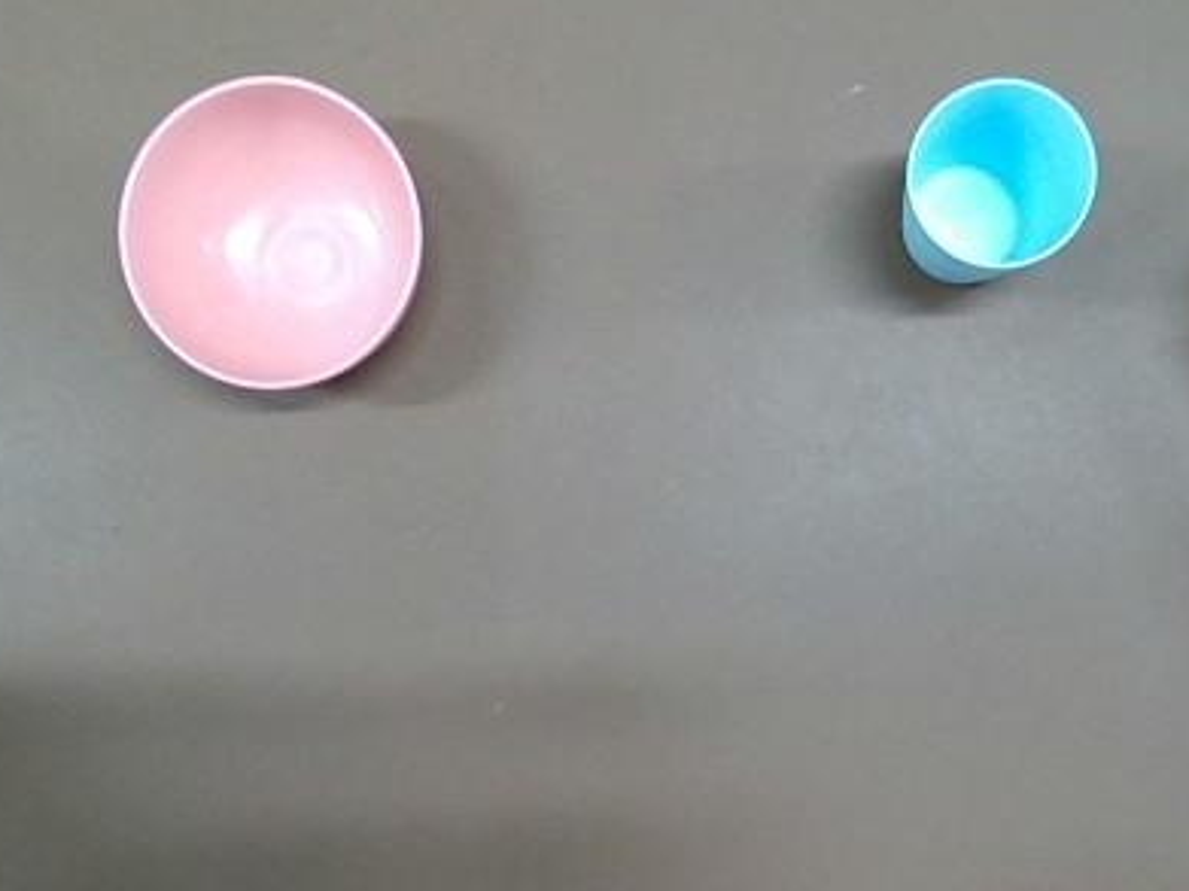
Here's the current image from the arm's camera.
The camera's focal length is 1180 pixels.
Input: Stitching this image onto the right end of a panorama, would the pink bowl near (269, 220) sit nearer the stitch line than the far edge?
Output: yes
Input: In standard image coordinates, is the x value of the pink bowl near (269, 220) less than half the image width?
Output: yes
